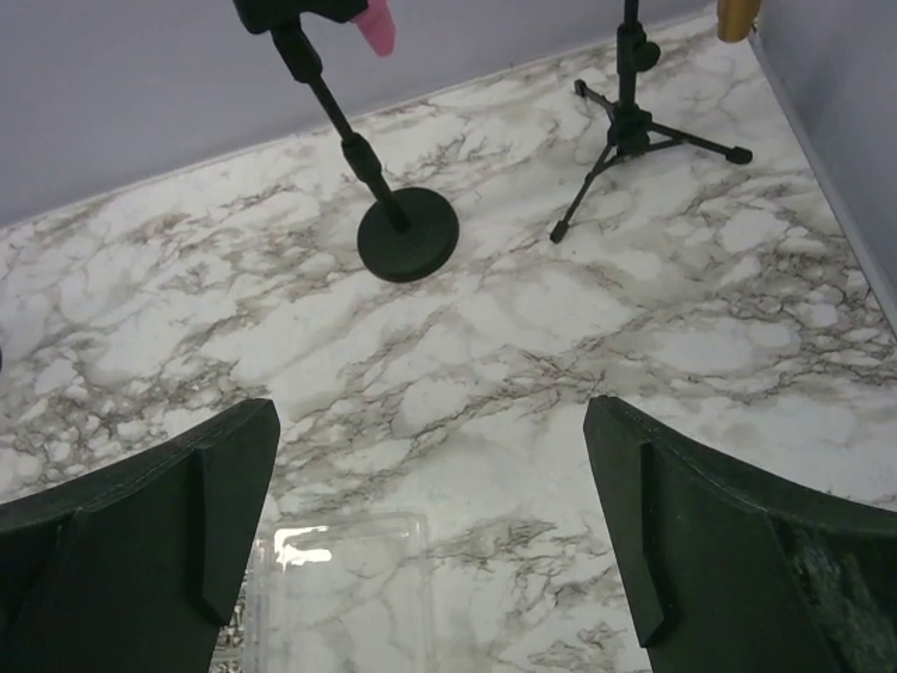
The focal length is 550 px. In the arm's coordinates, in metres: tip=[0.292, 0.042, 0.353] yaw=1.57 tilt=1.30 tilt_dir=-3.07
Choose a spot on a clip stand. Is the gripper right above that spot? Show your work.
Clip stand: at (409, 230)
Going straight down, the gripper lands at: (549, 526)
Error right in the image: about -0.118 m
Error up in the image: about 0.292 m
Image right, in the arm's axes = (cos(yaw), sin(yaw)) = (cos(1.57), sin(1.57)) = (0.001, 1.000)
Image up, in the arm's axes = (-sin(yaw), cos(yaw)) = (-1.000, 0.001)
Move = error right * image right + error up * image up = -0.118 * (0.001, 1.000) + 0.292 * (-1.000, 0.001) = (-0.292, -0.118) m
Target = tip + move = (0.292, 0.042) + (-0.292, -0.118) = (0.000, -0.076) m
Distance to move = sqrt((-0.292)^2 + (-0.118)^2) = 0.315 m
Lined up (within 0.02 m)? 0.315 >= 0.02, so no
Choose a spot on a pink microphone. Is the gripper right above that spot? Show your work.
Pink microphone: at (374, 21)
Going straight down, the gripper lands at: (549, 526)
Error right in the image: about -0.066 m
Error up in the image: about 0.294 m
Image right, in the arm's axes = (cos(yaw), sin(yaw)) = (cos(1.57), sin(1.57)) = (0.001, 1.000)
Image up, in the arm's axes = (-sin(yaw), cos(yaw)) = (-1.000, 0.001)
Move = error right * image right + error up * image up = -0.066 * (0.001, 1.000) + 0.294 * (-1.000, 0.001) = (-0.294, -0.066) m
Target = tip + move = (0.292, 0.042) + (-0.294, -0.066) = (-0.002, -0.024) m
Distance to move = sqrt((-0.294)^2 + (-0.066)^2) = 0.301 m
Lined up (within 0.02 m)? 0.301 >= 0.02, so no
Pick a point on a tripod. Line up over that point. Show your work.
Tripod: at (634, 122)
Going straight down, the gripper lands at: (549, 526)
Error right in the image: about 0.109 m
Error up in the image: about 0.335 m
Image right, in the arm's axes = (cos(yaw), sin(yaw)) = (cos(1.57), sin(1.57)) = (0.001, 1.000)
Image up, in the arm's axes = (-sin(yaw), cos(yaw)) = (-1.000, 0.001)
Move = error right * image right + error up * image up = 0.109 * (0.001, 1.000) + 0.335 * (-1.000, 0.001) = (-0.335, 0.109) m
Target = tip + move = (0.292, 0.042) + (-0.335, 0.109) = (-0.043, 0.151) m
Distance to move = sqrt((-0.335)^2 + 0.109^2) = 0.352 m
Lined up already (within 0.02 m)? 0.352 >= 0.02, so no
